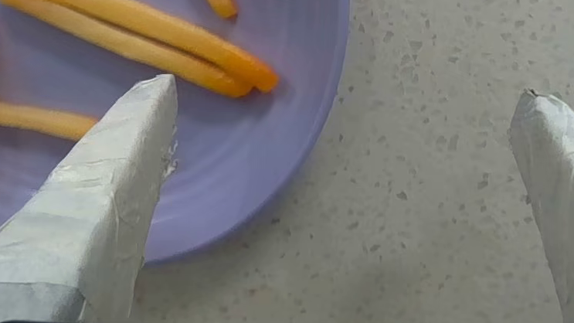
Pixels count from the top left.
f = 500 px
Prompt: Report the point-to-point distance between the surface at [482, 98] and the surface at [53, 83]. I need it in inches. Reply in plain English.
Response: roughly 6.2 inches

Prompt: distance camera the surface at [384, 100]
I need it in inches. Reply in plain English.
Response: It's about 6.7 inches away.

Prompt: Need to know the nearer one: the surface at [482, 98] or the surface at [388, 293]. Reply in plain English.
Response: The surface at [482, 98].

Prompt: What's the z-distance of the surface at [270, 236] from the camera (inches)? Reply in plain English.
Response: About 7.9 inches.

Prompt: What's the straight distance from the surface at [292, 315] over to the surface at [384, 100] (inches)? Reply in plain English.
Response: The distance is about 4.1 inches.

